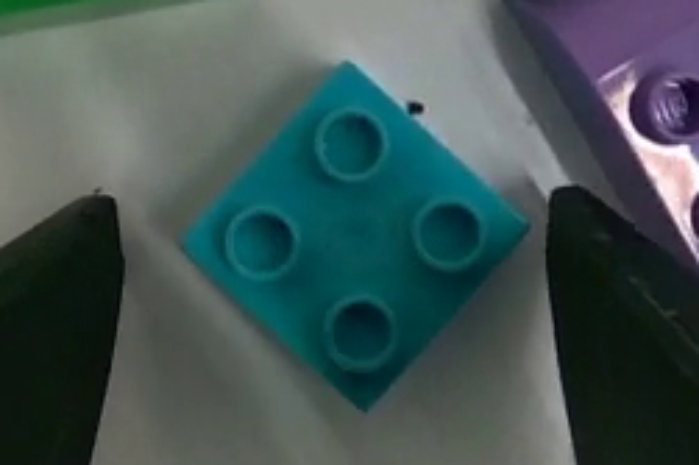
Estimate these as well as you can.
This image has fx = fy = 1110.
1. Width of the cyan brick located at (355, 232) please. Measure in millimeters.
31
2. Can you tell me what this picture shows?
A teal toy brick with four round studs lies on a pale surface between two dark gripper fingers, with parts of a purple object and a green object at the edges.
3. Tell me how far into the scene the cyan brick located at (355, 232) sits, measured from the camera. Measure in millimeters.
135
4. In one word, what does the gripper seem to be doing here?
Grasping
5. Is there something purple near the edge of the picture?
Yes, on the right side.
